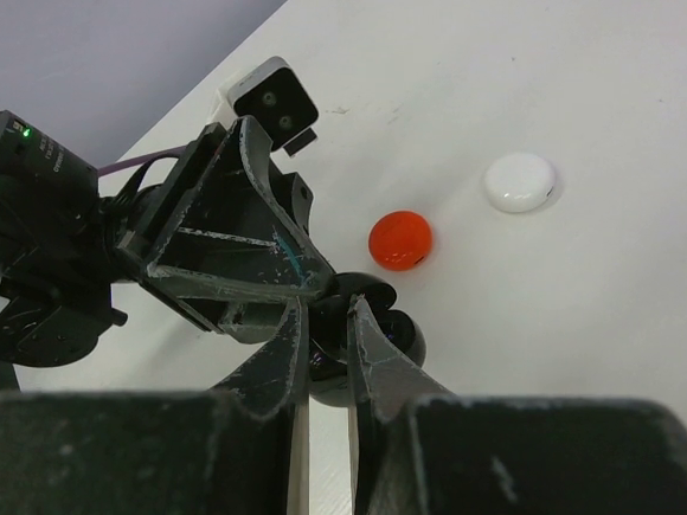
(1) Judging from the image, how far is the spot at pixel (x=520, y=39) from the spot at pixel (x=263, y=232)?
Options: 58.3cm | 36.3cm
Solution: 36.3cm
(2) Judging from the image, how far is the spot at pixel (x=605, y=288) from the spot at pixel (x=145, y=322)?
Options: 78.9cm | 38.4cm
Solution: 38.4cm
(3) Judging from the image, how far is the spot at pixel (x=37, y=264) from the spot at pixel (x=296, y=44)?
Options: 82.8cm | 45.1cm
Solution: 45.1cm
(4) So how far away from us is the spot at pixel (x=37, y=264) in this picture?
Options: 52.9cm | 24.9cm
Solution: 24.9cm
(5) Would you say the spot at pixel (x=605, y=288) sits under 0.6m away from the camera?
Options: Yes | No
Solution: Yes
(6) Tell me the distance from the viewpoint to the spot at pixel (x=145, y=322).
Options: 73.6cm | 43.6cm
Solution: 43.6cm
